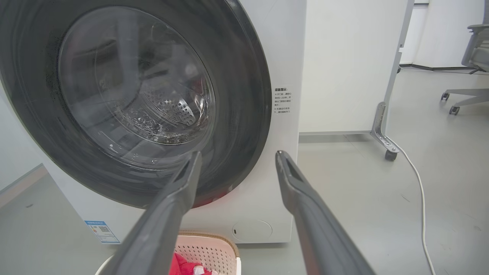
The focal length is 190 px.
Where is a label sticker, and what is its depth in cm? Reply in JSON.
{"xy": [282, 94], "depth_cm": 34.3}
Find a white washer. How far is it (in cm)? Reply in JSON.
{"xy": [62, 48], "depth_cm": 30.8}
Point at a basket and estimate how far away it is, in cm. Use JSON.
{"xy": [206, 248], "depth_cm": 46.5}
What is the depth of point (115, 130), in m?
0.422
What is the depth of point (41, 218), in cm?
78.6
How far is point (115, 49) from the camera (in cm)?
33.1
